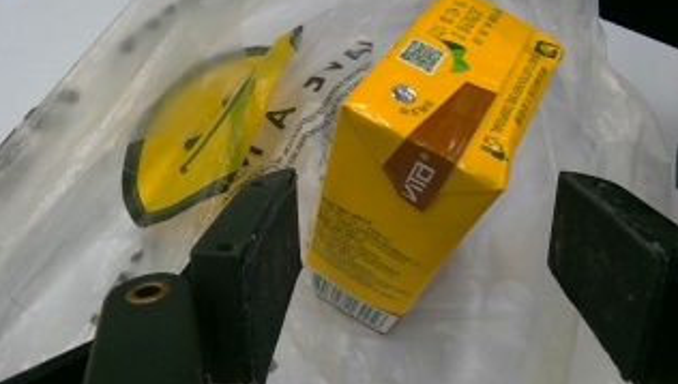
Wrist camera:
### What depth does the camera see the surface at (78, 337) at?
Around 17.3 cm

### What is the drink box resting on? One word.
Bag

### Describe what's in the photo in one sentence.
A yellow drink carton with a brown patch lies on a translucent plastic bag with a yellow and black print, between two dark gripper fingers.

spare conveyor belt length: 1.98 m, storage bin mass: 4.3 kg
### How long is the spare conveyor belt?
The spare conveyor belt is 1.98 m long.

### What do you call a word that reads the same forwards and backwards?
It's called a palindrome.

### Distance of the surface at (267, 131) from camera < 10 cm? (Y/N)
N

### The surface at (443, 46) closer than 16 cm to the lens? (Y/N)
Y

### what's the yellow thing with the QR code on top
It's a small drink carton with VITA-style lettering on a brown patch.

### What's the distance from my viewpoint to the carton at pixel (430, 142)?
Around 10.2 cm

